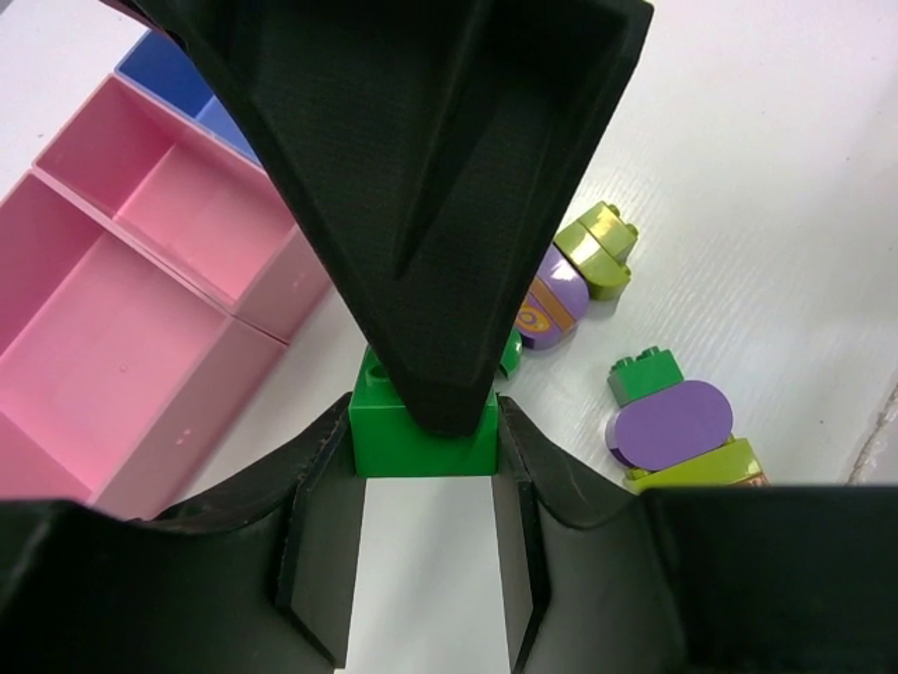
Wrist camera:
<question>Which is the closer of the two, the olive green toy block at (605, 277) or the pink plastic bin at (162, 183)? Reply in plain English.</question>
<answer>Of the olive green toy block at (605, 277) and the pink plastic bin at (162, 183), the lower depth value goes to the olive green toy block.</answer>
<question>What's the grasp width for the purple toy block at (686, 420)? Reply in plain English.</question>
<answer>The true width of the purple toy block at (686, 420) is 3.7 cm.</answer>
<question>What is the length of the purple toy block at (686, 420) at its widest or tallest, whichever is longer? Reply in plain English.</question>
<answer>Lengthwise, the purple toy block at (686, 420) comes in at around 6.4 cm.</answer>
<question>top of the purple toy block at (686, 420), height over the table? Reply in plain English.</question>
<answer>Measured up from the table, the highest point of the purple toy block at (686, 420) is at 3.1 cm.</answer>
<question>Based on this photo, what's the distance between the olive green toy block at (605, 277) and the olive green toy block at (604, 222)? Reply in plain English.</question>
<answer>The olive green toy block at (605, 277) and the olive green toy block at (604, 222) are 3.3 cm apart.</answer>
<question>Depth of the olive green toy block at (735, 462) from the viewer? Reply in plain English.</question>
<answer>In camera coordinates, the olive green toy block at (735, 462) has a depth of 28.2 cm.</answer>
